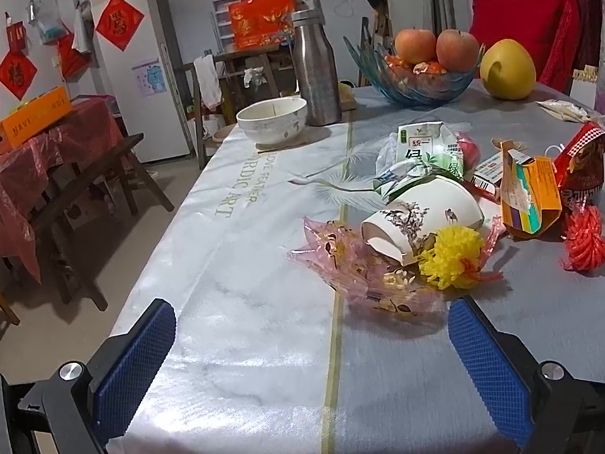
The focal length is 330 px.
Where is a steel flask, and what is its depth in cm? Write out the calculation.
Position in the image: (315, 71)
Opposite edges: (294, 70), (335, 63)
Size in the image = √((335 - 294)² + (70 - 63)²) = 42 px
Real size ≈ 7.0 cm
Depth = focal length × real size / size in the image = 330 × 7.0 / 42 = 55.0 cm
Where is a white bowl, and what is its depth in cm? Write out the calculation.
Position in the image: (272, 122)
Opposite edges: (243, 131), (307, 115)
Size in the image = √((307 - 243)² + (131 - 115)²) = 66 px
Real size ≈ 10.2 cm
Depth = focal length × real size / size in the image = 330 × 10.2 / 66 = 51.0 cm
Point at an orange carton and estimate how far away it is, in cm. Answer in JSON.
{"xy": [529, 198], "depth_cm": 26.6}
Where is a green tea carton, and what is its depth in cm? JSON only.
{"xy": [426, 149], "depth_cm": 33.6}
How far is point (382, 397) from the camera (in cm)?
16.8
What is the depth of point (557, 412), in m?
0.048
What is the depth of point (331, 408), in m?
0.167
